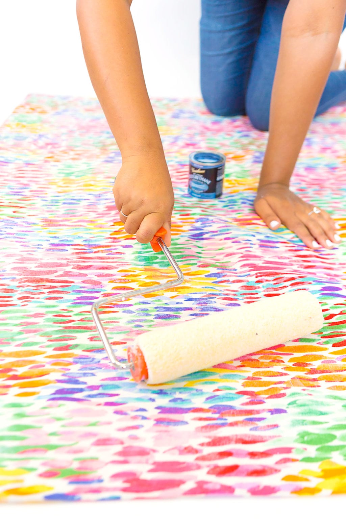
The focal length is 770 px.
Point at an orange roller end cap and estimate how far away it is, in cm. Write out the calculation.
Pixel: (137, 364)
Edge pixels: (132, 346), (141, 380)
Size in the image = √((141 - 132)² + (380 - 346)²) = 35 px
True size ≈ 4.6 cm
Distance = focal length × true size / size in the image = 770 × 4.6 / 35 = 101.2 cm
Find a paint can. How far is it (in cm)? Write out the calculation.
Pixel: (206, 174)
Edge pixels: (204, 197), (208, 150)
Size in the image = √((208 - 204)² + (197 - 150)²) = 47 px
True size ≈ 9.2 cm
Distance = focal length × true size / size in the image = 770 × 9.2 / 47 = 150.7 cm
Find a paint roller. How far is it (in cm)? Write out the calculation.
Pixel: (209, 331)
Edge pixels: (103, 345), (321, 314)
Size in the image = √((321 - 103)² + (345 - 314)²) = 220 px
True size ≈ 30.1 cm
Distance = focal length × true size / size in the image = 770 × 30.1 / 220 = 105.3 cm
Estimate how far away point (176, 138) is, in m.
1.763
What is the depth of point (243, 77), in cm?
189.7
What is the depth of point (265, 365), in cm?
109.1
